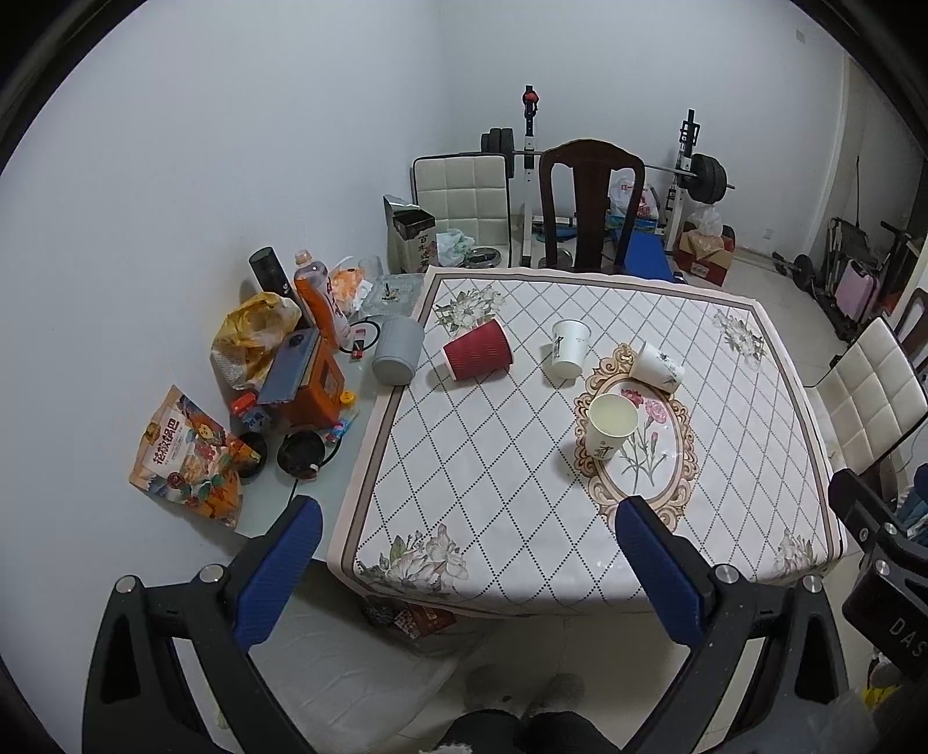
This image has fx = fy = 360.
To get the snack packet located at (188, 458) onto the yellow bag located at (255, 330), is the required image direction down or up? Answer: Up.
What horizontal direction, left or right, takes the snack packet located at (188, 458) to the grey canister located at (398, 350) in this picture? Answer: Right.
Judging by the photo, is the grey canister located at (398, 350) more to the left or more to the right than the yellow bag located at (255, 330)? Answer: Right.
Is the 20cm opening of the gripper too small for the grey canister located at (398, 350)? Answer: No.
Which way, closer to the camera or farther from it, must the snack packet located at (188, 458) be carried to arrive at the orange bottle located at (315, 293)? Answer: Farther.
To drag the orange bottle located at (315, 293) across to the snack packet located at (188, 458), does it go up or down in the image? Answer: Down.
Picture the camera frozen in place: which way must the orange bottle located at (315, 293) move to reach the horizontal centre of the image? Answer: Right.
